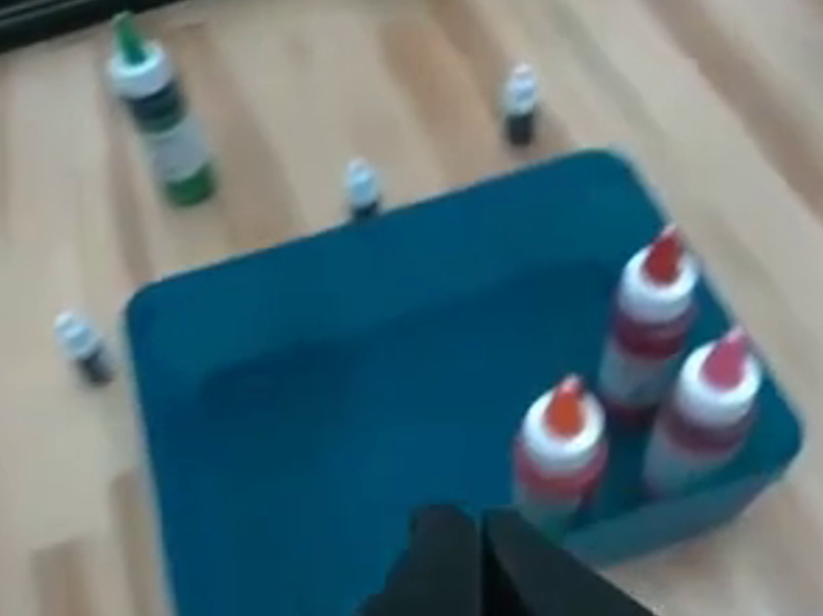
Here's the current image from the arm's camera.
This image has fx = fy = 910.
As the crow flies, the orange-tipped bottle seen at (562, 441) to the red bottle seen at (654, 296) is 0.077 m.
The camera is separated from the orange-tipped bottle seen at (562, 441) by 0.324 m.
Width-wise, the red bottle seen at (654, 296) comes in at 0.029 m.
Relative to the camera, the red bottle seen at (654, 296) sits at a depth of 0.356 m.
